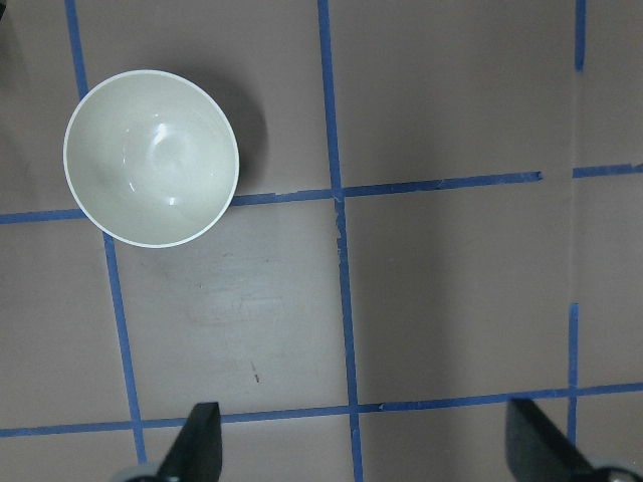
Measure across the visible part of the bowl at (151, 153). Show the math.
Real span ≈ 15.3 cm
Edge pixels: (151, 70), (151, 247)
Apparent span = 247 - 70 = 177 px
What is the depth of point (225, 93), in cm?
46.1
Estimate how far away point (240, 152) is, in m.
0.471
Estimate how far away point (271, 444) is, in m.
0.524
